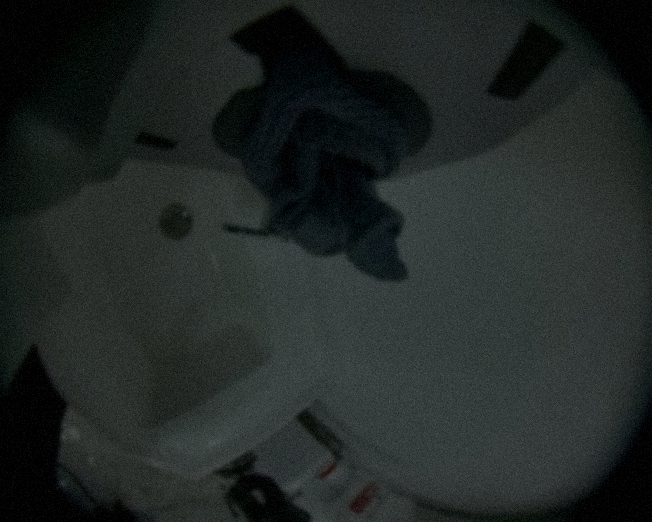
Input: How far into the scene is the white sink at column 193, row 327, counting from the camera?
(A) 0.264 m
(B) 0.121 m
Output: (A) 0.264 m
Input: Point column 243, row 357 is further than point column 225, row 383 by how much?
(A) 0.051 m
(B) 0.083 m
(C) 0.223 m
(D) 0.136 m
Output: (A) 0.051 m
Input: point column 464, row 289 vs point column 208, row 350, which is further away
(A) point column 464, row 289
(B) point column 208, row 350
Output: (B) point column 208, row 350
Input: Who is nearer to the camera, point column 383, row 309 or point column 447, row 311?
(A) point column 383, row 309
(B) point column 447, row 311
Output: (B) point column 447, row 311
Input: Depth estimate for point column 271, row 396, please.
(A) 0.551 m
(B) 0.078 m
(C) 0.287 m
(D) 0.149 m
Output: (C) 0.287 m
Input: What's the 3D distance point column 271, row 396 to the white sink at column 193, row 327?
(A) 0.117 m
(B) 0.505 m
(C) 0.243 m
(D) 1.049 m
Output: (C) 0.243 m
